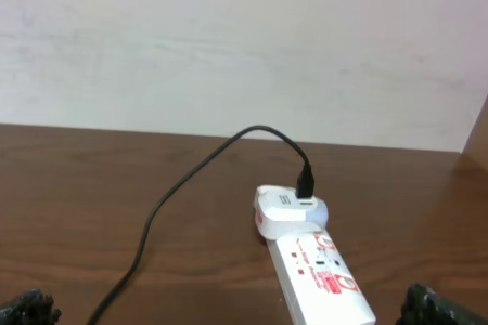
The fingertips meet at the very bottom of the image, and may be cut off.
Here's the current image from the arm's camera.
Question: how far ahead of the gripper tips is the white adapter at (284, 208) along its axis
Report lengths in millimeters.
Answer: 235 millimeters

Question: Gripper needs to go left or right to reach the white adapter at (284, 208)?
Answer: right

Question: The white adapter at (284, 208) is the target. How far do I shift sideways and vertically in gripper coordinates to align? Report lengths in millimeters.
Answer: right: 63 millimeters; down: 85 millimeters

